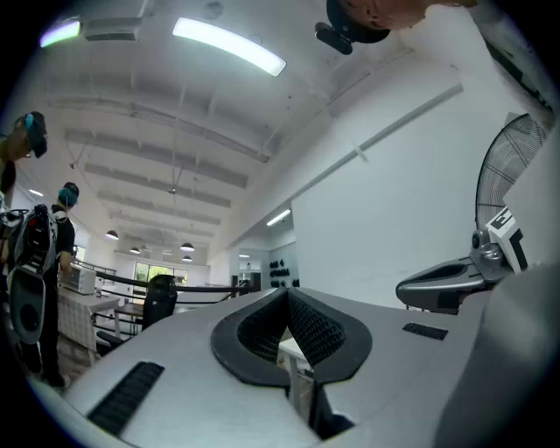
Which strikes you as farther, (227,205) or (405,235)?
(227,205)

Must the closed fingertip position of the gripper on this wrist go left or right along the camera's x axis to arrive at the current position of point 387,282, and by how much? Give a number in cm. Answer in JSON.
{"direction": "right", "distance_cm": 69.2}

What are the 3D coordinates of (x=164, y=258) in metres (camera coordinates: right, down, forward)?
(-4.658, 1.417, 4.080)

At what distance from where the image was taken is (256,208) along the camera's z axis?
8.311 feet

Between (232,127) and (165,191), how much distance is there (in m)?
2.54

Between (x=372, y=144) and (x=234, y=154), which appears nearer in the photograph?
(x=372, y=144)

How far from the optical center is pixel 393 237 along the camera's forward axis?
750 millimetres

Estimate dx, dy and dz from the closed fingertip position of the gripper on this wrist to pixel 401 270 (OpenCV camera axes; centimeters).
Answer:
(75.3, 25.8, 54.7)

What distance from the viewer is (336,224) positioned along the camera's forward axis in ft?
3.80

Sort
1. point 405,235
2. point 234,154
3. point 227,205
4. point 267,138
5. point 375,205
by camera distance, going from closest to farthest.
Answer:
point 405,235 < point 375,205 < point 267,138 < point 234,154 < point 227,205

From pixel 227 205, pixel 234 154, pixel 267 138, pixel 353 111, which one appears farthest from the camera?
pixel 227 205

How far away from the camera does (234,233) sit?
338.8cm

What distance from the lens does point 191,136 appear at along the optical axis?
6.569ft

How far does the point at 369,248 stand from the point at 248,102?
2.49 m

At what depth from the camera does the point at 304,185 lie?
1537mm

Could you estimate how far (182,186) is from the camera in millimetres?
3096

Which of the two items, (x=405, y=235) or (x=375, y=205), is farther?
(x=375, y=205)

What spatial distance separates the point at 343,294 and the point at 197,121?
9.793 ft

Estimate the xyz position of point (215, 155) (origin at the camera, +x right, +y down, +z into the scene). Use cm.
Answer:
(-148.9, -148.9, 254.2)

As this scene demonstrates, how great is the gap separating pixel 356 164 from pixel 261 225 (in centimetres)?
189.3

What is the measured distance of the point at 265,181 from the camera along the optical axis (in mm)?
2492

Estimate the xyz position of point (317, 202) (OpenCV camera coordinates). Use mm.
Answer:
(369, -220, 1405)

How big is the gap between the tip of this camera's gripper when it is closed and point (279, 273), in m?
4.45

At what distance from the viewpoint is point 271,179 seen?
2.30 meters

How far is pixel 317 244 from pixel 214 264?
4.67m

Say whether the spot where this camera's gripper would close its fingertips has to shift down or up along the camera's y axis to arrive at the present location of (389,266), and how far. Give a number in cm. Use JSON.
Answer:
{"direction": "down", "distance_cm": 24.3}

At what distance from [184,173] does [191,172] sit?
0.20m
